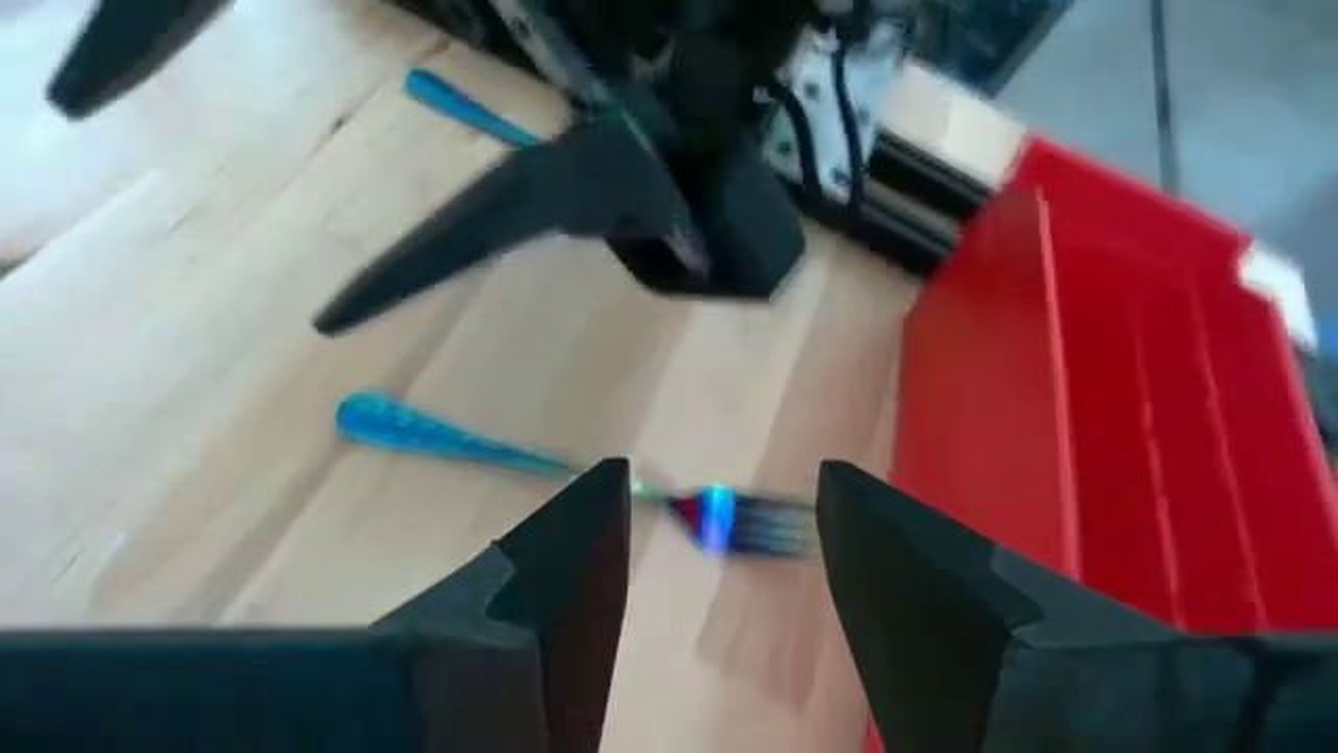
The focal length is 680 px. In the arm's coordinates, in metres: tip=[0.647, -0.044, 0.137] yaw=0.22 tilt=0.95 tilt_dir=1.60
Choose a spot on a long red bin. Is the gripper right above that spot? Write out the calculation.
Long red bin: at (1109, 438)
Going straight down, the gripper lands at: (592, 644)
Offset right in the image ≈ 0.213 m
Offset up in the image ≈ 0.089 m
Image right, in the arm's axes = (cos(yaw), sin(yaw)) = (cos(0.22), sin(0.22)) = (0.976, 0.218)
Image up, in the arm's axes = (-sin(yaw), cos(yaw)) = (-0.218, 0.976)
Move = offset right × image right + offset up × image up = 0.213 × (0.976, 0.218) + 0.089 × (-0.218, 0.976) = (0.188, 0.133) m
Target = tip + move = (0.647, -0.044) + (0.188, 0.133) = (0.835, 0.089) m
Length of the move = √(0.188² + 0.133²) = 0.230 m
Lined up (within 0.02 m)? 0.230 ≥ 0.02, so no
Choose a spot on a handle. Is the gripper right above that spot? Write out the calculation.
Handle: at (379, 421)
Going straight down, the gripper lands at: (592, 644)
Offset right in the image ≈ -0.079 m
Offset up in the image ≈ 0.067 m
Image right, in the arm's axes = (cos(yaw), sin(yaw)) = (cos(0.22), sin(0.22)) = (0.976, 0.218)
Image up, in the arm's axes = (-sin(yaw), cos(yaw)) = (-0.218, 0.976)
Move = offset right × image right + offset up × image up = -0.079 × (0.976, 0.218) + 0.067 × (-0.218, 0.976) = (-0.092, 0.048) m
Target = tip + move = (0.647, -0.044) + (-0.092, 0.048) = (0.555, 0.004) m
Length of the move = √((-0.092)² + 0.048²) = 0.104 m
Lined up (within 0.02 m)? 0.104 ≥ 0.02, so no
